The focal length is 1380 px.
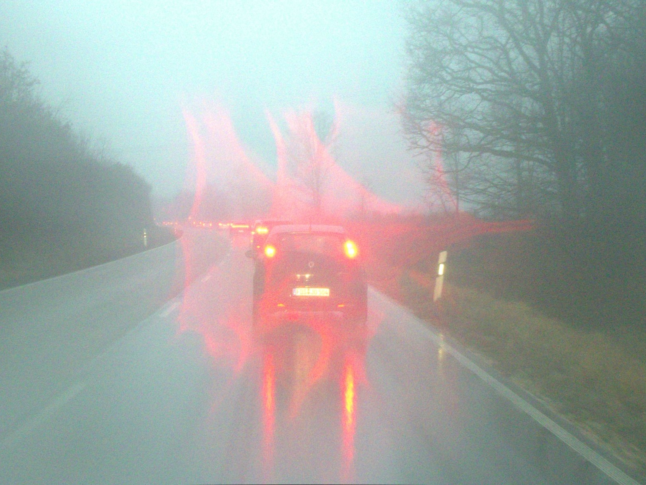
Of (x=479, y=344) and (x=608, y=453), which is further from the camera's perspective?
(x=479, y=344)

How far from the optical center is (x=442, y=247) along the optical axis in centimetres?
2463

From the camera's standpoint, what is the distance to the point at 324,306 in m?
18.9

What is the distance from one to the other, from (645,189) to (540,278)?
1034 centimetres

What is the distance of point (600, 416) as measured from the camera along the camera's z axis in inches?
421

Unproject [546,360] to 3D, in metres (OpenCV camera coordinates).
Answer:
(2.46, 1.29, 15.27)

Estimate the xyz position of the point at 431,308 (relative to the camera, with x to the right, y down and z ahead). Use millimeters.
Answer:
(1904, 1148, 24380)

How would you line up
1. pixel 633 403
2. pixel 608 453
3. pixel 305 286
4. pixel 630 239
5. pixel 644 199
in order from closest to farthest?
pixel 608 453, pixel 633 403, pixel 305 286, pixel 630 239, pixel 644 199

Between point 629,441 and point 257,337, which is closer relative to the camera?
point 629,441

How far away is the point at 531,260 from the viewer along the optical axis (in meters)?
47.3

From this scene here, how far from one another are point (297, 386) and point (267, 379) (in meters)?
0.43

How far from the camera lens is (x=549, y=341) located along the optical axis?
17.9 metres

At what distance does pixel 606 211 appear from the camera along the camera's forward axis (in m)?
45.3

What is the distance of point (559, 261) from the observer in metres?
47.8

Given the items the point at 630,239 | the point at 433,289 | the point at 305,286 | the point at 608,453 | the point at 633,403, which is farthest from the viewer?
the point at 630,239

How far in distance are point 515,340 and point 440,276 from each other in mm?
7426

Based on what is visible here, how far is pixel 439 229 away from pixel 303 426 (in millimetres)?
6747

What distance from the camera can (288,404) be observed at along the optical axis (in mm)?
18814

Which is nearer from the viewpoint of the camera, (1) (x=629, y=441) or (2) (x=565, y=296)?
(1) (x=629, y=441)

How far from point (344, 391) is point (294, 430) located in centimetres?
87

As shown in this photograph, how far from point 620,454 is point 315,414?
32.1 feet

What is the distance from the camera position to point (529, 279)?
46.6m

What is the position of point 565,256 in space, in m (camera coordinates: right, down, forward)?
(8.26, 0.47, 47.39)
